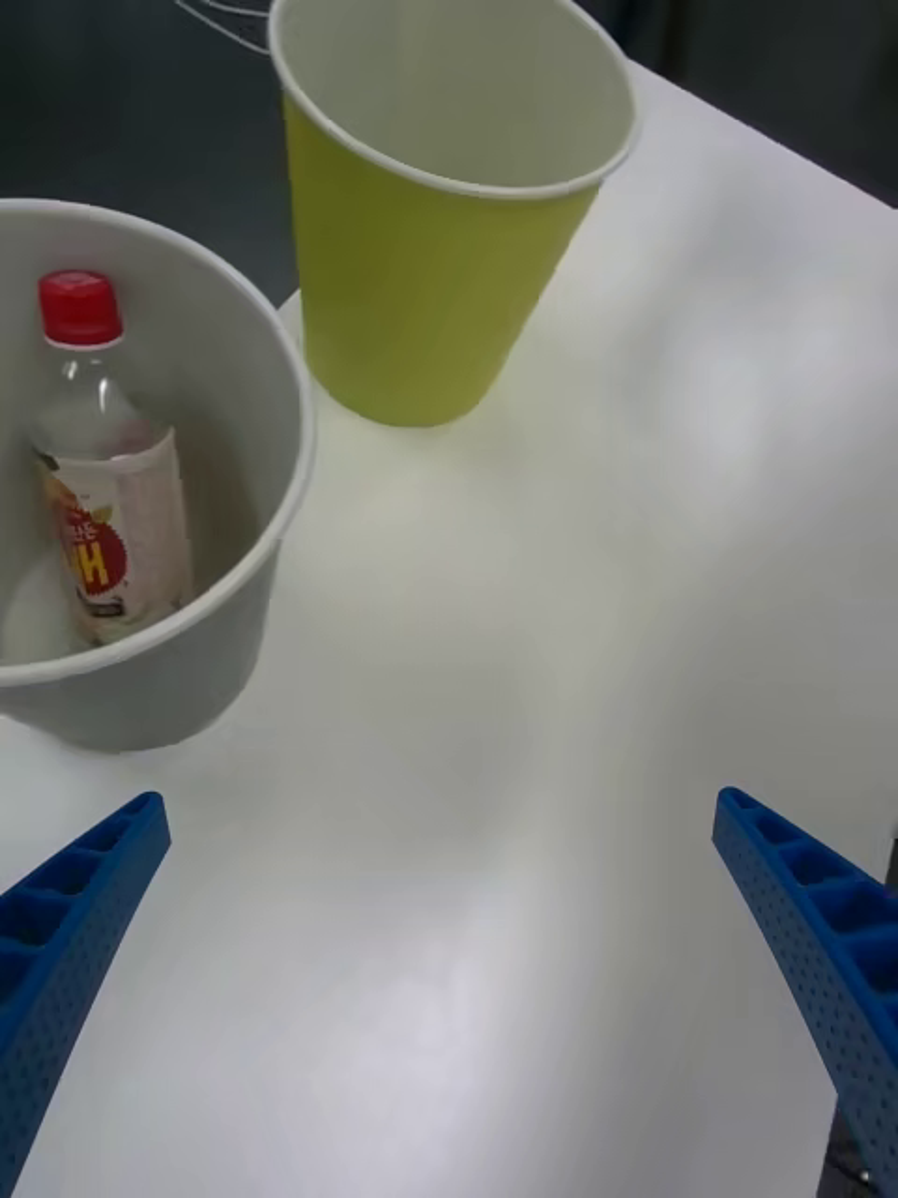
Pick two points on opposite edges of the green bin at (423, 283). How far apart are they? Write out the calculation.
True span ~ 17.8 cm
Edge pixels: (292, 213), (586, 213)
Span in pixels = 586 - 292 = 294 px
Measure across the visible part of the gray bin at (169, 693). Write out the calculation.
True span ~ 26.9 cm
Edge pixels: (157, 227), (157, 745)
Span in pixels = 745 - 227 = 518 px
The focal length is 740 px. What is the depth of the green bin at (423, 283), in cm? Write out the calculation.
Depth = focal length * true span / span in pixels = 740 * 17.8 / 294 = 44.8 cm
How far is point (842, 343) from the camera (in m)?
0.73
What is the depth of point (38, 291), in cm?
32.4
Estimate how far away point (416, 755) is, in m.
0.47
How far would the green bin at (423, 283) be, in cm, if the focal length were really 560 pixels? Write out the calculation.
Depth = focal length * true span / span in pixels = 560 * 17.8 / 294 = 33.9 cm
